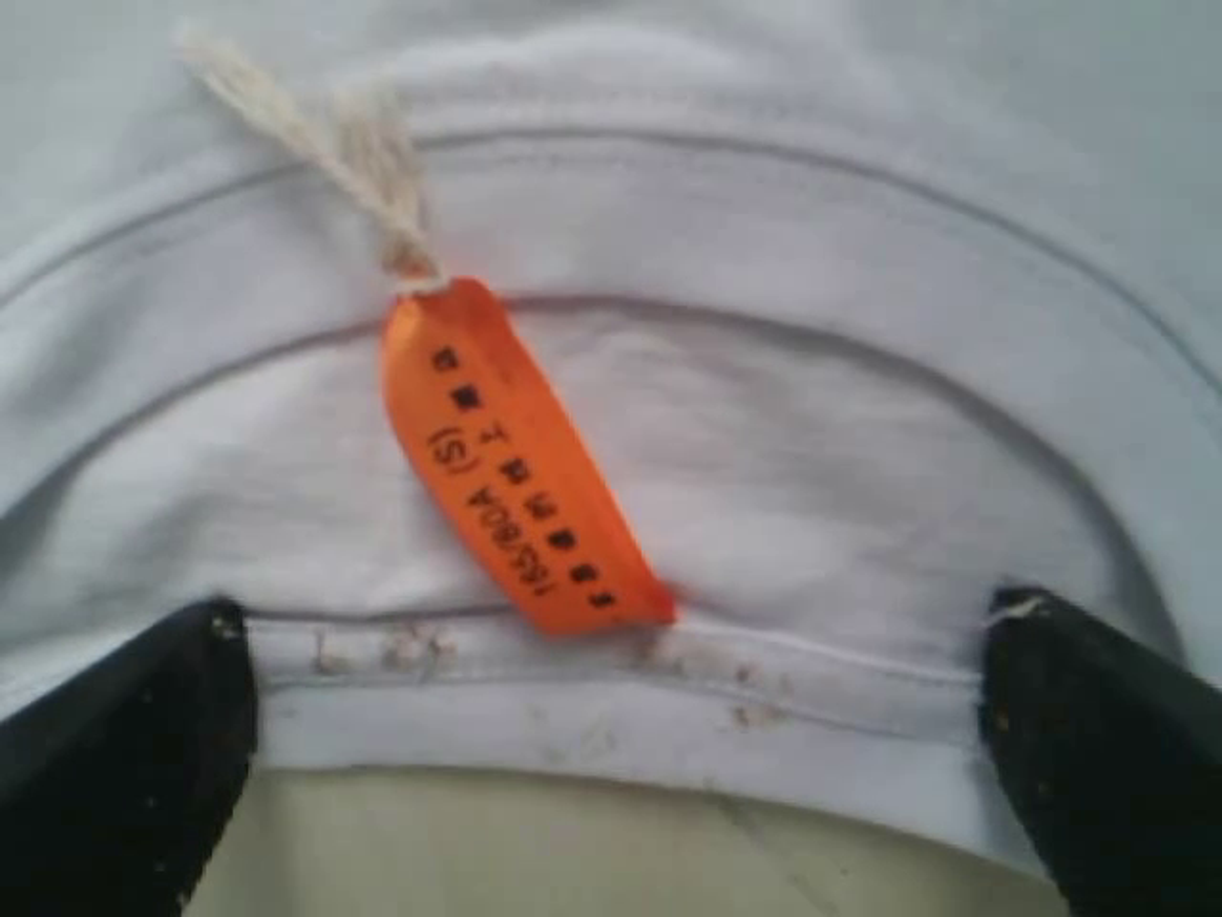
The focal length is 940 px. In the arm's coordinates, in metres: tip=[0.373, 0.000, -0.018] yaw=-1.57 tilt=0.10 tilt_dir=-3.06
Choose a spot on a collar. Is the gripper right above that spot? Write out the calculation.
Collar: pixel (764, 719)
Spot straight below the gripper: (619, 661)
Gap right in the image ≈ 0.019 m
Gap up in the image ≈ -0.009 m
Image right, in the arm's axes = (cos(yaw), sin(yaw)) = (cos(-1.57), sin(-1.57)) = (0.001, -1.000)
Image up, in the arm's axes = (-sin(yaw), cos(yaw)) = (1.000, 0.001)
Move = gap right × image right + gap up × image up = 0.019 × (0.001, -1.000) + (-0.009) × (1.000, 0.001) = (-0.009, -0.019) m
Target = tip + move = (0.373, 0.000) + (-0.009, -0.019) = (0.364, -0.019) m
Distance to move = √((-0.009)² + (-0.019)²) = 0.021 m
Lined up (within 0.02 m)? 0.021 ≥ 0.02, so no
